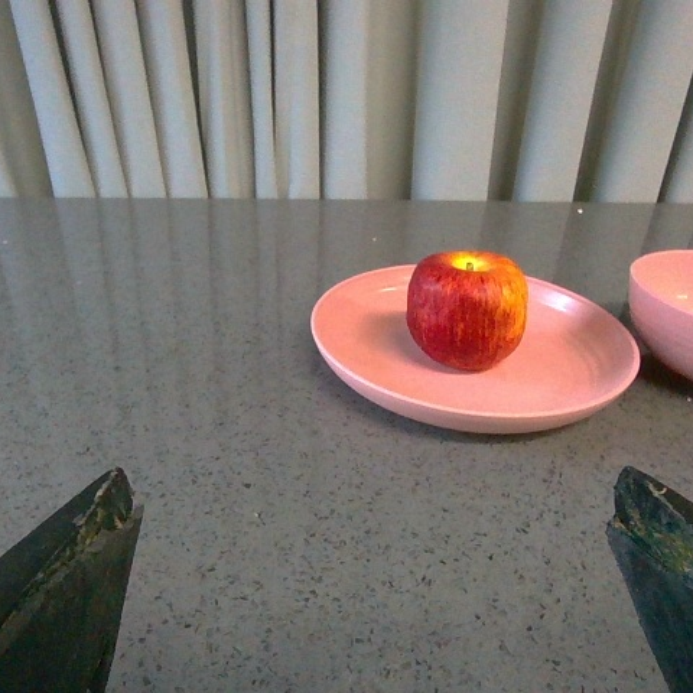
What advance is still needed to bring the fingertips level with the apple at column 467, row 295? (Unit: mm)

211 mm

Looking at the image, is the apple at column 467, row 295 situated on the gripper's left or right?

right

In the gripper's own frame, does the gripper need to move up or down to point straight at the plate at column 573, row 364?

down

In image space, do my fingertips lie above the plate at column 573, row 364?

no

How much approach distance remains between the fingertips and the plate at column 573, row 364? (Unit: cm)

22.5 cm

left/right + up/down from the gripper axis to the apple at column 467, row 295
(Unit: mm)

right 76 mm, down 60 mm

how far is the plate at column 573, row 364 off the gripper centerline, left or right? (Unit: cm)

right 15.3 cm

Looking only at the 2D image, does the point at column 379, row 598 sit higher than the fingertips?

no

